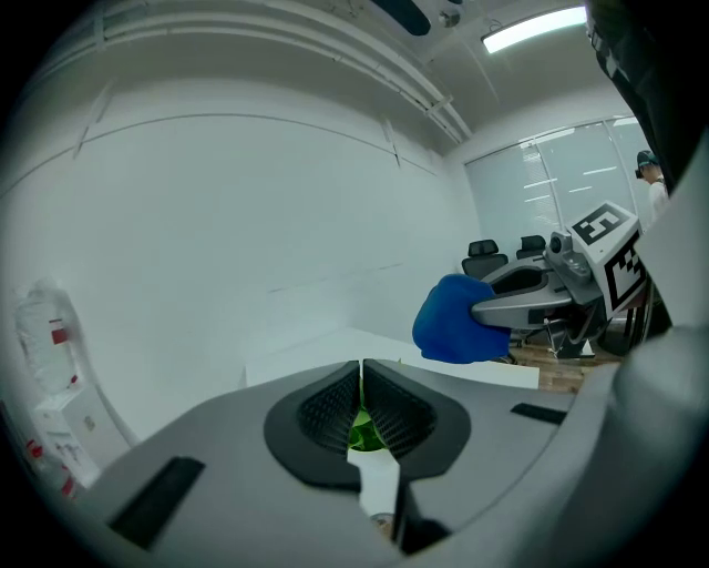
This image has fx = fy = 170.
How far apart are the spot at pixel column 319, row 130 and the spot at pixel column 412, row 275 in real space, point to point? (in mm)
1318 millimeters
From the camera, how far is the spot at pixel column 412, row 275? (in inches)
53.7 inches
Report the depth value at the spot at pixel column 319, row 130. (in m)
0.925 meters
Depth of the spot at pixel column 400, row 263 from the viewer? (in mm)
1285 millimeters
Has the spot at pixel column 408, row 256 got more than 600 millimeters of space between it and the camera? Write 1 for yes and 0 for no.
1
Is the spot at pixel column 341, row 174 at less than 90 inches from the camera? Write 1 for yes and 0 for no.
1
